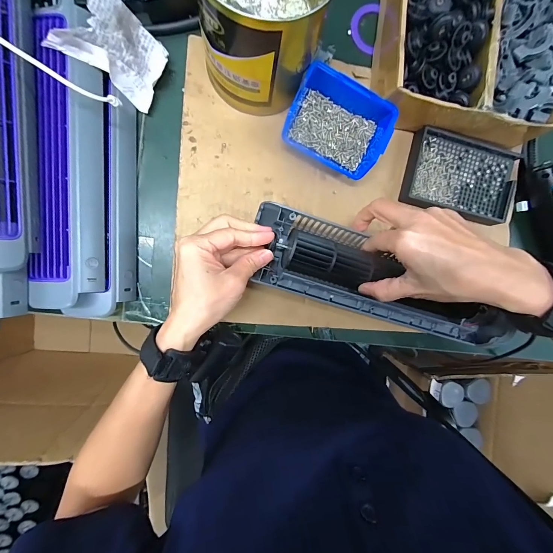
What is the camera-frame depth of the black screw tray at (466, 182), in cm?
36.6
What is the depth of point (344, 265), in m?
0.299
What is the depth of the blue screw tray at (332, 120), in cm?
32.6
